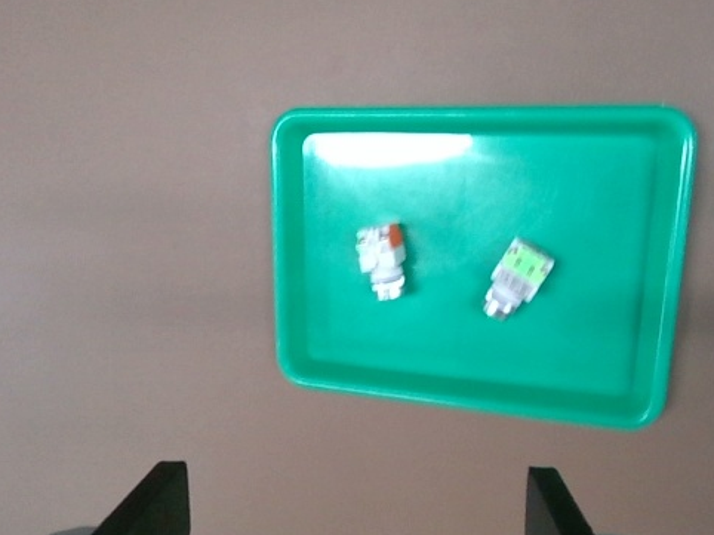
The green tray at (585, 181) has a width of 34 cm.
